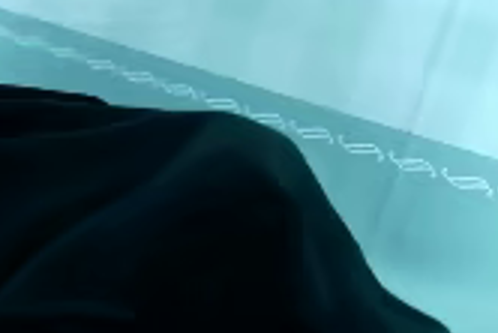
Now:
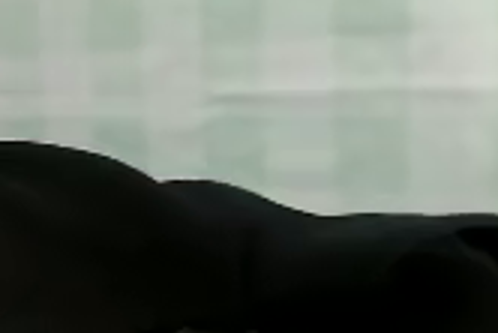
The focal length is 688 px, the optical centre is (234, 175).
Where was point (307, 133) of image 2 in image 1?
out of view
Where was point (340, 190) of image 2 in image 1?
out of view
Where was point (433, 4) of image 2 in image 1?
out of view
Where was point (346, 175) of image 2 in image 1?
out of view
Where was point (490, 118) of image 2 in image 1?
out of view
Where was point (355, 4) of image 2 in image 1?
out of view
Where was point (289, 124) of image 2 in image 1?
out of view
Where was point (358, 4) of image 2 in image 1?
out of view
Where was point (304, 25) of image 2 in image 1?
out of view
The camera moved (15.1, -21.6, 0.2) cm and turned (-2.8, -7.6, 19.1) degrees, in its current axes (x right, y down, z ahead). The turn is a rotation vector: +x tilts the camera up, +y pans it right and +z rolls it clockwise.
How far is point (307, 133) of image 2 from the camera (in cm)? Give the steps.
Match in image 1: out of view, so can't triangulate
Depth ~ 37.0 cm
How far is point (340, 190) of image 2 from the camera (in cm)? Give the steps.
Match in image 1: out of view, so can't triangulate
Depth ~ 36.2 cm
